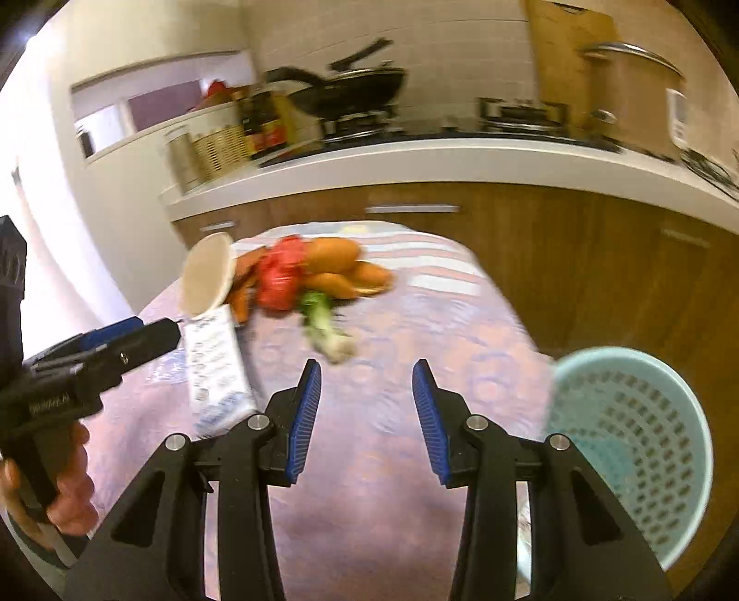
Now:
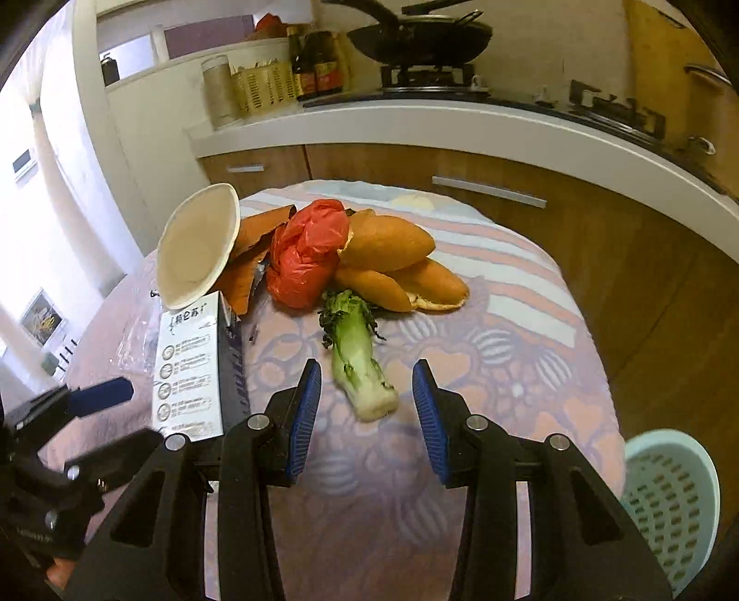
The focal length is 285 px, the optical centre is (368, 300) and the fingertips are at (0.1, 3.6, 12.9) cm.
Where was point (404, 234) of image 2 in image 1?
[345, 248]
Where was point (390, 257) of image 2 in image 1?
[338, 263]
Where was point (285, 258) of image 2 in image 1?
[268, 277]
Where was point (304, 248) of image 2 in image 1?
[280, 267]
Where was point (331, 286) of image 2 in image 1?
[302, 291]
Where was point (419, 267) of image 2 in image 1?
[358, 267]
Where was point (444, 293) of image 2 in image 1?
[376, 280]
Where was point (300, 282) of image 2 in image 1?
[281, 289]
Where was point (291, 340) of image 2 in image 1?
[280, 332]
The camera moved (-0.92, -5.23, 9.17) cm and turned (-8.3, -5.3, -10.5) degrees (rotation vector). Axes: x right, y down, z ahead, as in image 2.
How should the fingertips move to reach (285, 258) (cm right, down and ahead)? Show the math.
Match in image 1: (268, 277)
Lens distortion: small
Corrected for the turn = (268, 277) rotated by (8.3, 5.3, 10.5) degrees = (304, 220)
Disparity in y = 220 - 258 = -38 px
Pixels from centre = 220 - 300 = -80 px
Depth = (focal length · move down - pixels from centre · move ahead) / disparity = (285 · (-5.23) - (-80) · 9.17) / (-38) = (-1490.55 - (-733.6)) / (-38) = -756.95 / (-38) = 19.9 cm
Right of the camera ≈ -6.1 cm
Down from the camera ≈ -3.1 cm
From the fingertips = (right, down, depth) - fingertips = (-6.1, -3.1, 19.9) - (0.1, 3.6, 12.9) = (-6.2, -6.7, 7.0) cm
Between the fingers? no
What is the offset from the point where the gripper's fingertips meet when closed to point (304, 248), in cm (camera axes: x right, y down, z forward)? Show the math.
Match in image 1: (280, 267)
Lens distortion: small
Corrected for the turn = (280, 267) rotated by (8.3, 5.3, 10.5) degrees = (317, 212)
Disparity in y = 212 - 248 = -36 px
Pixels from centre = 212 - 300 = -88 px
Depth = (focal length · move down - pixels from centre · move ahead) / disparity = (285 · (-5.23) - (-88) · 9.17) / (-36) = (-1490.55 - (-806.96)) / (-36) = -683.59 / (-36) = 19.0 cm
Right of the camera ≈ -4.4 cm
Down from the camera ≈ -3.6 cm
From the fingertips = (right, down, depth) - fingertips = (-4.4, -3.6, 19.0) - (0.1, 3.6, 12.9) = (-4.5, -7.2, 6.1) cm
Between the fingers? no
